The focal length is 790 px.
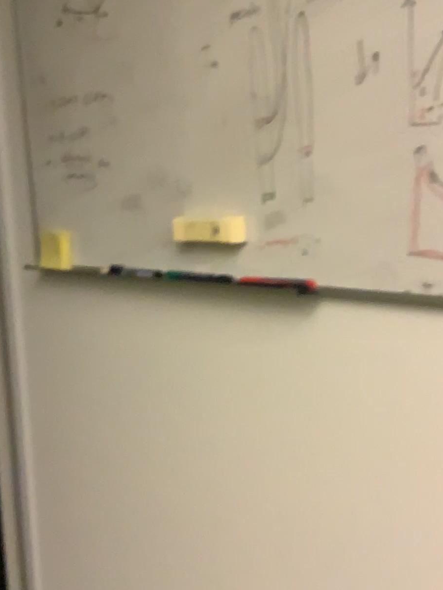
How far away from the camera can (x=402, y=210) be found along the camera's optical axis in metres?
1.07

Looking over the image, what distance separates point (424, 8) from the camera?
3.29 feet

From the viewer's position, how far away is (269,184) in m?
1.22

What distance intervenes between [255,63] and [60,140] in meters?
0.53

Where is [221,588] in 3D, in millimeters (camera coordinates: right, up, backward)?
(1, -539, -1470)

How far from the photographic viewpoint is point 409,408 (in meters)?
1.13

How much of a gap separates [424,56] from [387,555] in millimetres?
725

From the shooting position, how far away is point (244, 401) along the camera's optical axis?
1.36 metres

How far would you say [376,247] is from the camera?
3.64 feet

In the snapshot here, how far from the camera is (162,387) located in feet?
4.90

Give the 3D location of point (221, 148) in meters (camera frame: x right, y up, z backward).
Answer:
(0.00, 0.24, -1.28)

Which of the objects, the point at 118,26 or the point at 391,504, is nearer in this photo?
the point at 391,504

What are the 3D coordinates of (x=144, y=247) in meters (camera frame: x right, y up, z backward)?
(-0.14, 0.09, -1.45)

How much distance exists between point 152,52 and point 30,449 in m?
0.98

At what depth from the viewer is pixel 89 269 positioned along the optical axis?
5.16 ft

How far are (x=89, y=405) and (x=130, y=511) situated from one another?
23 cm

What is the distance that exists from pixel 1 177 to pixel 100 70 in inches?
14.9

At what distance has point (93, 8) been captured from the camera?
1443mm

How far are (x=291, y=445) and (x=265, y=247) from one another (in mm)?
328
